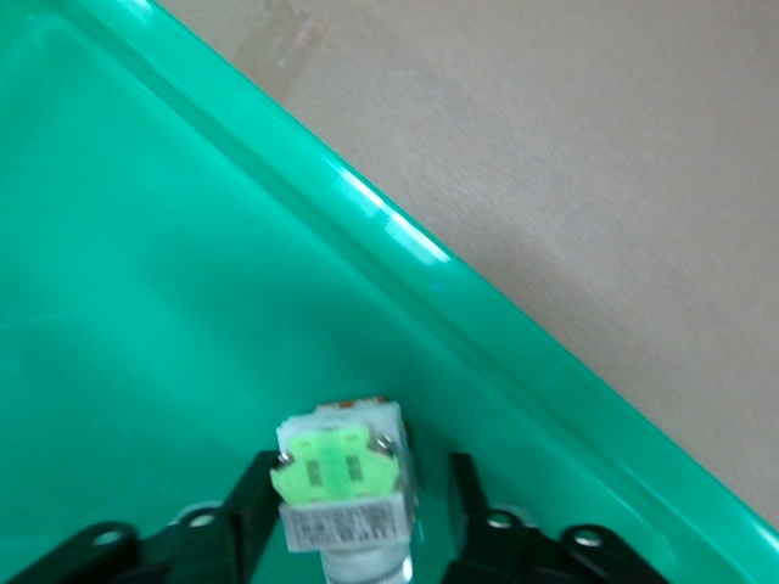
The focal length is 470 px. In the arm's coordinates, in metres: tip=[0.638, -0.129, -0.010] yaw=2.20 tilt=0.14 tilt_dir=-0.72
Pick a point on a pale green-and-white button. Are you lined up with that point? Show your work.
Pale green-and-white button: pixel (340, 478)
Where the gripper would land: (363, 475)
Error right in the picture ≈ 0.001 m
Error up in the picture ≈ 0.018 m
Picture right, in the arm's axes = (cos(yaw), sin(yaw)) = (cos(2.20), sin(2.20)) = (-0.589, 0.808)
Picture up, in the arm's axes = (-sin(yaw), cos(yaw)) = (-0.808, -0.589)
Move = error right · picture right + error up · picture up = 0.001 · (-0.589, 0.808) + 0.018 · (-0.808, -0.589) = (-0.015, -0.010) m
New position = tip + move = (0.638, -0.129) + (-0.015, -0.010) = (0.623, -0.139) m
Distance to move = √((-0.015)² + (-0.010)²) = 0.018 m
Lined up (within 0.02 m)? 0.018 < 0.02, so yes
